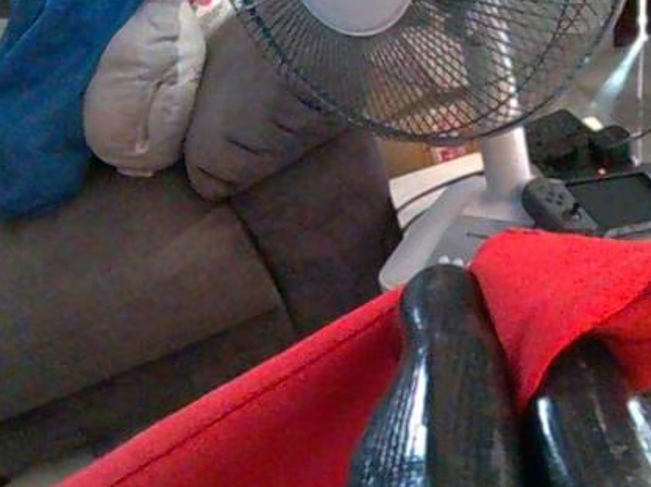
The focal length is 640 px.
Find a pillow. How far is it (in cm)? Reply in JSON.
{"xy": [145, 83], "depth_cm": 79.2}
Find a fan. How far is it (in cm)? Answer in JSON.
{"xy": [430, 28], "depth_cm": 45.5}
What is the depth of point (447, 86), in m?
0.483
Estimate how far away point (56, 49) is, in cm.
76.5
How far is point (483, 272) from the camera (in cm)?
9.2
